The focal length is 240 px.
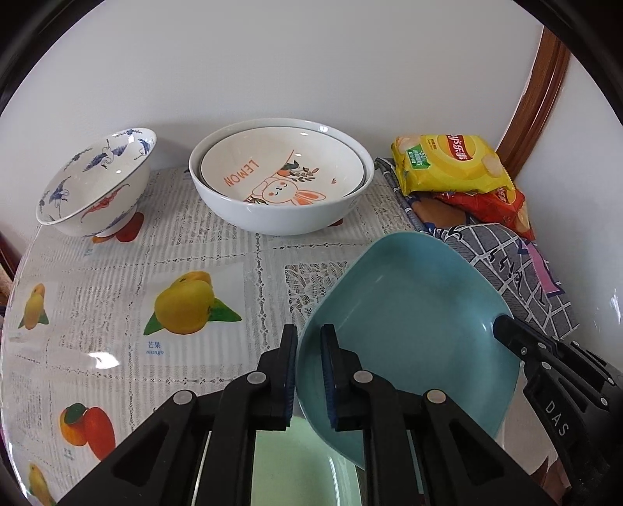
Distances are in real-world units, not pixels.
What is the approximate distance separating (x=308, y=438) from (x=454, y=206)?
36.5 cm

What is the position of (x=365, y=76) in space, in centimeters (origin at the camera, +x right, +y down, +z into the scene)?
(8.4, -28.4, 25.8)

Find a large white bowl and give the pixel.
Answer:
(284, 202)

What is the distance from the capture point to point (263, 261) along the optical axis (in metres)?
0.223

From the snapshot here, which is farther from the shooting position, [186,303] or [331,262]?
[331,262]

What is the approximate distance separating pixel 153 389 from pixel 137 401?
0.021 m

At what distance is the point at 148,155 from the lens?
18.3 centimetres

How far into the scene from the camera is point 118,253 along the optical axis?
208 millimetres

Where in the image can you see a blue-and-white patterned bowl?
(94, 183)

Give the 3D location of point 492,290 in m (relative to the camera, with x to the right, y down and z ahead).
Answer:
(0.133, 0.014, 0.135)

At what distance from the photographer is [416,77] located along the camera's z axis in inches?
10.16

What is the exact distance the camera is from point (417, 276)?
6.22 inches

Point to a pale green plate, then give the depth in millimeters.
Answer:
(308, 467), 126 millimeters

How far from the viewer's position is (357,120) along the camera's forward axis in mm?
320

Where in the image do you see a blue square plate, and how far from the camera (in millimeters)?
[413, 311], 152 millimeters

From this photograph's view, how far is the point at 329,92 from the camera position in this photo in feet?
0.900

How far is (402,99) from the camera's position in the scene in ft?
0.961

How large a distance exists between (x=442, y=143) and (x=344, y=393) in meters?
0.352

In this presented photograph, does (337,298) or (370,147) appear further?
(370,147)

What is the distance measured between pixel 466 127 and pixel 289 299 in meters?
0.480

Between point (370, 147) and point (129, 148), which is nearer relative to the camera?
point (129, 148)
